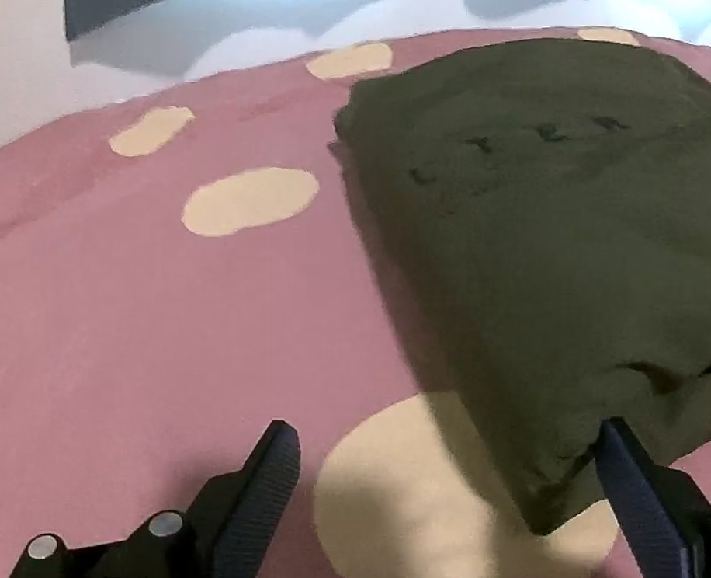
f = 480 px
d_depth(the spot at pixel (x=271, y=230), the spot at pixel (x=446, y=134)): 5.0 cm
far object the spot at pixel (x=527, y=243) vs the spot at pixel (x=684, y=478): The spot at pixel (x=527, y=243)
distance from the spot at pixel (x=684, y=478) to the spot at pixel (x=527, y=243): 10.0 cm
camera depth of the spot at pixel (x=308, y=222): 28.8 cm
